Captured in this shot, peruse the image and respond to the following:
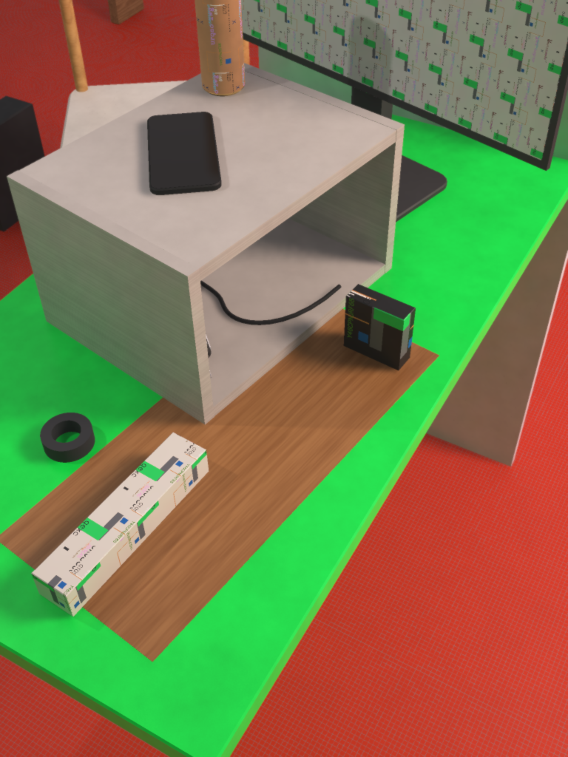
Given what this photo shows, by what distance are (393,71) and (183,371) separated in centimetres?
51.6

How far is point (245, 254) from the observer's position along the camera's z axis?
1.18 meters

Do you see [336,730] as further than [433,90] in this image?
Yes

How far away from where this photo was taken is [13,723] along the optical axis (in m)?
1.49

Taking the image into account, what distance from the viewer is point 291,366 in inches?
41.52

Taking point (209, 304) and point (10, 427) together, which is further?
point (209, 304)

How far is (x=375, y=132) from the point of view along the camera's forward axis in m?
1.02

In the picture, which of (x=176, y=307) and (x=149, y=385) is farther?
(x=149, y=385)

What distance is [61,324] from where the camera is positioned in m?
1.09

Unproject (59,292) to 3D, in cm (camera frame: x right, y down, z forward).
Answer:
(-26.3, -10.1, 104.5)

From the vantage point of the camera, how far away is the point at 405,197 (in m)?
1.28

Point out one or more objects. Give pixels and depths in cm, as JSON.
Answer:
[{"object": "monitor", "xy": [434, 67], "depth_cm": 111.9}, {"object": "phone", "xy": [183, 154], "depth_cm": 98.0}]

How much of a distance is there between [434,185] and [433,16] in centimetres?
27.3

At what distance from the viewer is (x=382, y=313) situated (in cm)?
100.2

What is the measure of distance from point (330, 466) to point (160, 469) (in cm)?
18.1

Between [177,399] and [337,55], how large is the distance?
554 mm

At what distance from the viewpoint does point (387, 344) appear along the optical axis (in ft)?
3.37

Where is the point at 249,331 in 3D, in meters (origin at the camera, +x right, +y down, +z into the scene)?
(-0.041, -0.057, 1.076)
